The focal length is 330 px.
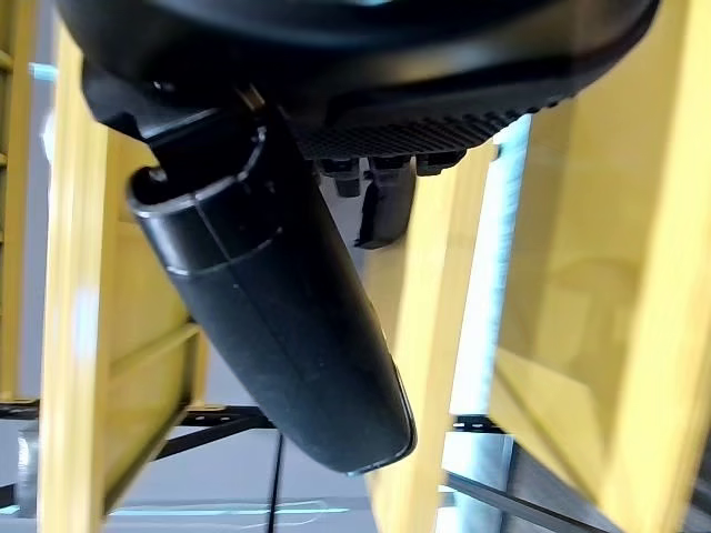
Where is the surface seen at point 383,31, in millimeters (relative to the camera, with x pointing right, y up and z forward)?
(4, 31, 43)

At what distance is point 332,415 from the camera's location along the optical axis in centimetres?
7.1

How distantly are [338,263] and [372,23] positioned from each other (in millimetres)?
36

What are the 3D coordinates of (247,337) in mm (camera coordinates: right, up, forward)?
(-19, -11, 60)

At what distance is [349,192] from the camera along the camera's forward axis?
131 millimetres

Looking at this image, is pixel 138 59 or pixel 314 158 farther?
pixel 314 158

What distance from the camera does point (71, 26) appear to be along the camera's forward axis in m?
0.04

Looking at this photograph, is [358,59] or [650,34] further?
[650,34]

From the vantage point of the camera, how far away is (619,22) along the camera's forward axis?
4.8cm

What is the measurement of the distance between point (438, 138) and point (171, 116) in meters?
0.05

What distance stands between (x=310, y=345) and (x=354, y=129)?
0.04 m

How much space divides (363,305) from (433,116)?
0.124 feet

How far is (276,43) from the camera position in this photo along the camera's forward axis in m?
0.04

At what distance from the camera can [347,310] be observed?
6.4 cm

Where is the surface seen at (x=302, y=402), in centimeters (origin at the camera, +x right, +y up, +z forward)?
(-1.1, -2.6, 6.8)

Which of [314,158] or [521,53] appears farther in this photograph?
[314,158]

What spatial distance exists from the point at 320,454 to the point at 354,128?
0.07 meters

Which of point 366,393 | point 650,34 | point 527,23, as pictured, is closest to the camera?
point 527,23

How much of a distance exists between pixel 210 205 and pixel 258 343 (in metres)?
0.03

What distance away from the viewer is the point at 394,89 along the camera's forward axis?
0.170 ft

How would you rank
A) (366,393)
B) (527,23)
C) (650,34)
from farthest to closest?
(650,34) → (366,393) → (527,23)

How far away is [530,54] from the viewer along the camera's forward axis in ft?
0.15

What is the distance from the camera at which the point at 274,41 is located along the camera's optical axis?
4.3 centimetres
